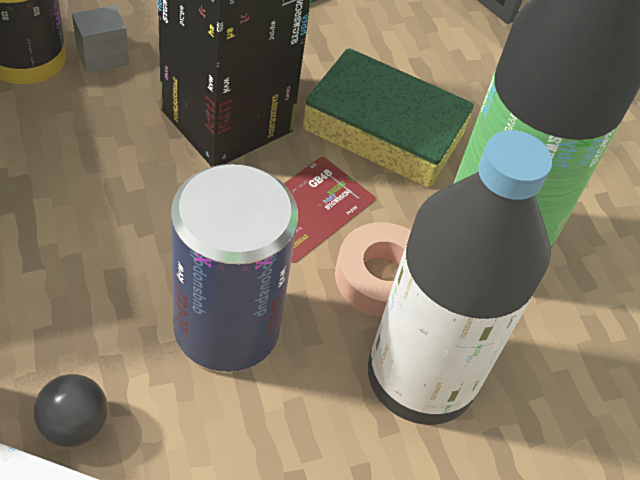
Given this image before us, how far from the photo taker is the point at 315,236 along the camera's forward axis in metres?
0.61

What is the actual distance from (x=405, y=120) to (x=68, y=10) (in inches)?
11.49

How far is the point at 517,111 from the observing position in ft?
1.59

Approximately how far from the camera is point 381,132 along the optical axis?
2.081ft

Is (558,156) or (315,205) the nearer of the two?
(558,156)

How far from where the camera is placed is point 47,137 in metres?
0.64

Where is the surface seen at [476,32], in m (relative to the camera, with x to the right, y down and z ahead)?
(0.134, -0.178, 0.765)

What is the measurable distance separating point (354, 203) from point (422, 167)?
2.18 inches

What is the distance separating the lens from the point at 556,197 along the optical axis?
52.3cm

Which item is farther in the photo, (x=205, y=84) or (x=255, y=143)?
(x=255, y=143)

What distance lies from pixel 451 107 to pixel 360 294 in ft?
0.58

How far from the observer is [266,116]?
2.071ft

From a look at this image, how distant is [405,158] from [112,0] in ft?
0.94

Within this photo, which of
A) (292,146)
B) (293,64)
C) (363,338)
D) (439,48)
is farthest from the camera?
(439,48)

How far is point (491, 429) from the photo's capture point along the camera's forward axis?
54.0 cm

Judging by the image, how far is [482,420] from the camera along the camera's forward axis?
0.54 m

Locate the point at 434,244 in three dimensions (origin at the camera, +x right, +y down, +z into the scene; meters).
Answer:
(0.055, 0.002, 0.428)

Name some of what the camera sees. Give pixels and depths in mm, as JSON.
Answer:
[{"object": "block", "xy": [100, 39], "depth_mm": 659}, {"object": "bottle", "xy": [463, 283], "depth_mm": 424}]
